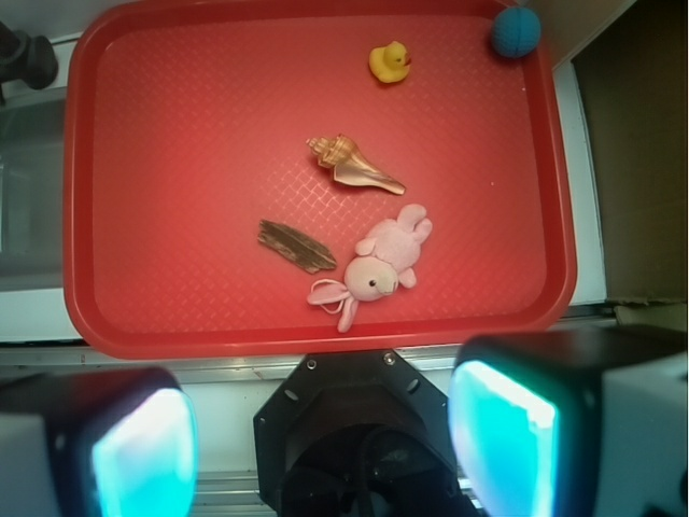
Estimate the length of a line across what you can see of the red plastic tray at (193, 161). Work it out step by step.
True size ~ 41.2 cm
Edge pixels: (65, 179), (566, 179)
Apparent size = 566 - 65 = 501 px
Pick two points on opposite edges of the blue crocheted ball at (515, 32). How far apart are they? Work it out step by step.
True size ~ 3.9 cm
Edge pixels: (491, 32), (540, 32)
Apparent size = 540 - 491 = 49 px
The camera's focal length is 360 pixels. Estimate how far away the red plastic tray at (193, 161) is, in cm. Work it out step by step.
Depth = focal length * true size / apparent size = 360 * 41.2 / 501 = 29.6 cm
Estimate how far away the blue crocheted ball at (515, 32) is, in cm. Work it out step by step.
Depth = focal length * true size / apparent size = 360 * 3.9 / 49 = 28.7 cm
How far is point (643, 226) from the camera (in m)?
0.26
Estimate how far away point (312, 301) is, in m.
0.27
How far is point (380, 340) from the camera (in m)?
0.27
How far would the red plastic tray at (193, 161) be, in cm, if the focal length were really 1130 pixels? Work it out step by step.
Depth = focal length * true size / apparent size = 1130 * 41.2 / 501 = 92.9 cm
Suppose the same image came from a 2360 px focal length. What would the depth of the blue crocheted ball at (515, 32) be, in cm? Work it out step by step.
Depth = focal length * true size / apparent size = 2360 * 3.9 / 49 = 187.8 cm
